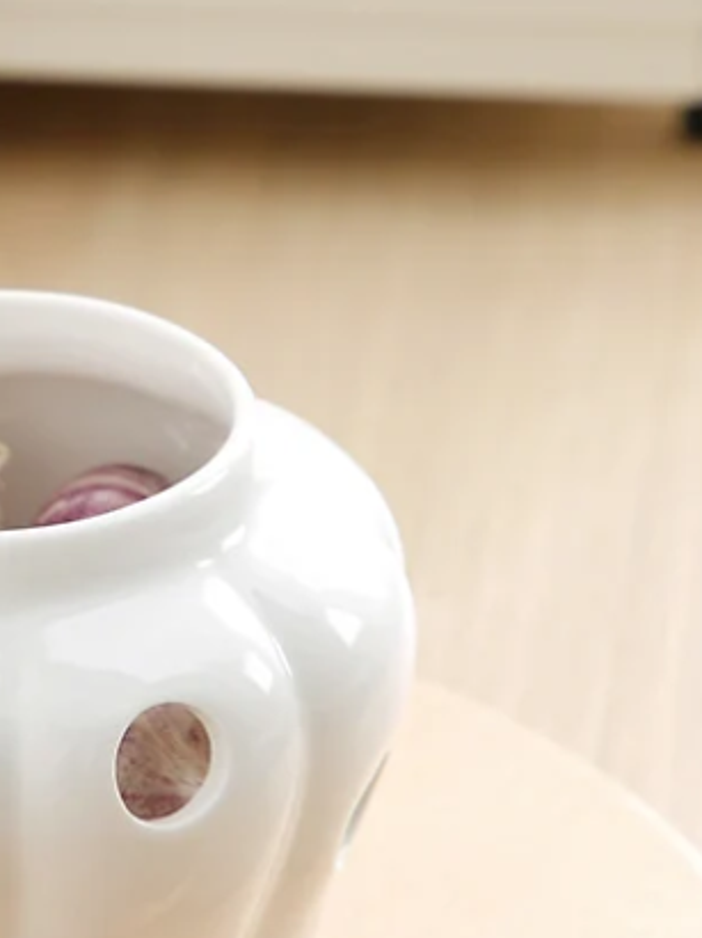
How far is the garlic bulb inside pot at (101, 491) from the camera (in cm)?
92.1
